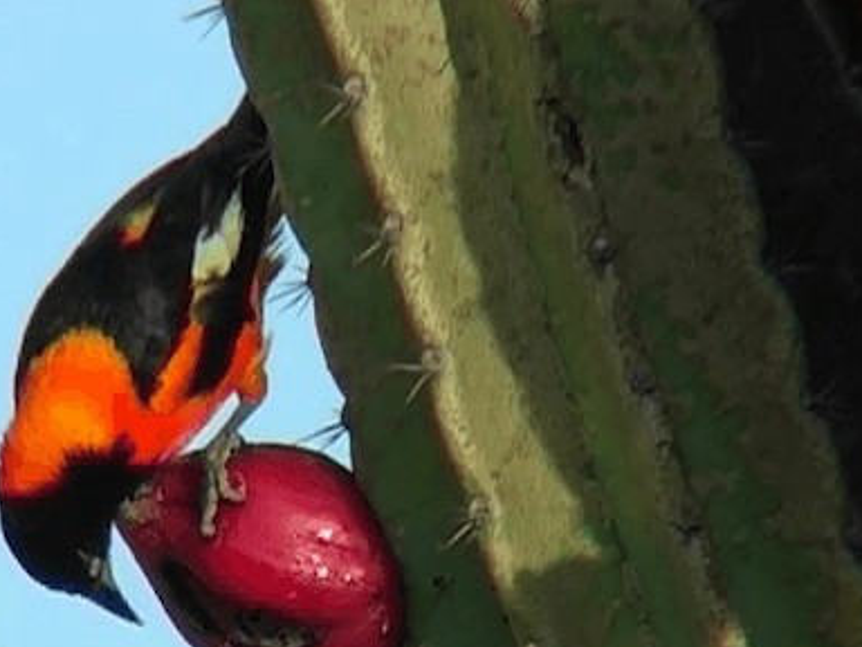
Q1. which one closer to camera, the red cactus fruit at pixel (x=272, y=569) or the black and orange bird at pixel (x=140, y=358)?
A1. The red cactus fruit

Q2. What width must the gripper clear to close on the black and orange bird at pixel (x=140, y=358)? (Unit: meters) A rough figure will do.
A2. 0.07 m

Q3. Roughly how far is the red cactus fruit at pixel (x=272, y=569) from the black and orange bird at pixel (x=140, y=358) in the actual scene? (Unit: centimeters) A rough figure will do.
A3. 26 cm

